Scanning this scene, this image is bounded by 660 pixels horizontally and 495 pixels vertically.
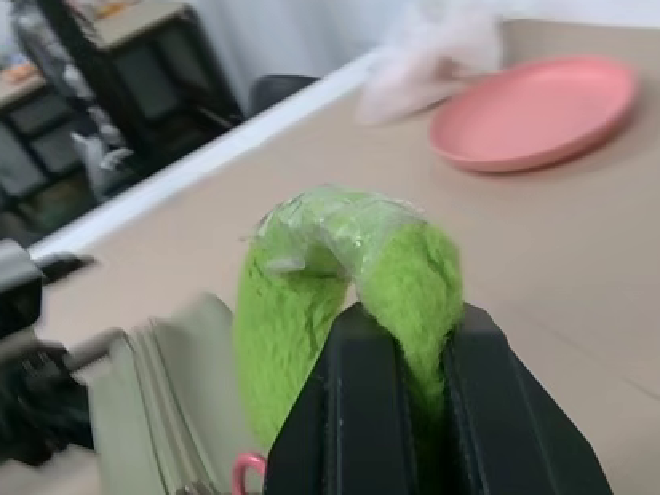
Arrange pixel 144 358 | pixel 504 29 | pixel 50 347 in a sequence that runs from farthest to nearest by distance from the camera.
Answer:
1. pixel 504 29
2. pixel 50 347
3. pixel 144 358

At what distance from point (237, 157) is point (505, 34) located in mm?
379

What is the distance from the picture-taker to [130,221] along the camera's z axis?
31.45 inches

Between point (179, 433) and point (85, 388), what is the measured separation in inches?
5.32

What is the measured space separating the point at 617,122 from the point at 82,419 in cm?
48.1

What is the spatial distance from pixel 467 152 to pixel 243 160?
32.5 centimetres

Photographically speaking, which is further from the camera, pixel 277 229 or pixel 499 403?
pixel 277 229

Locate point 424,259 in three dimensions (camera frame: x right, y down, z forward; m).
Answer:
(0.012, 0.002, 0.080)

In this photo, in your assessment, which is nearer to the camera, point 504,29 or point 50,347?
point 50,347

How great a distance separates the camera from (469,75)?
2.355 ft

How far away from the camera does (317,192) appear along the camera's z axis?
0.121m

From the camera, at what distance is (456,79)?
28.51 inches

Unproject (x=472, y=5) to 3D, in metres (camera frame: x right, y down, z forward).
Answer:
(0.180, -0.305, 0.784)

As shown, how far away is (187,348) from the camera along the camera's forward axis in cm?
26.2

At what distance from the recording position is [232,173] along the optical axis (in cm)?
80.1

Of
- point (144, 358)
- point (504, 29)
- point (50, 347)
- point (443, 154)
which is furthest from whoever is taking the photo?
point (504, 29)

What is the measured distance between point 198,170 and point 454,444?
80.9 cm

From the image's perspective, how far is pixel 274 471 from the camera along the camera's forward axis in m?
0.063

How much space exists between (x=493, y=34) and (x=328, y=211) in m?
0.697

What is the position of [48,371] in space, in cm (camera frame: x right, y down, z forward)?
(-14.5, 6.4, 32.4)

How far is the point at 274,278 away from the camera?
0.124 meters

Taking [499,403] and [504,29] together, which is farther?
[504,29]

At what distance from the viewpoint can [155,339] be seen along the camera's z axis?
26.5cm
